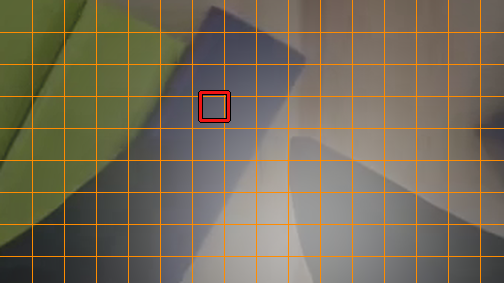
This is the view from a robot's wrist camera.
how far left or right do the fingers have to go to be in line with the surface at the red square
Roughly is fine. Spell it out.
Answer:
three millimetres left
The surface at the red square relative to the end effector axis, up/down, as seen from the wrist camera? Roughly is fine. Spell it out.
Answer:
twelve millimetres up
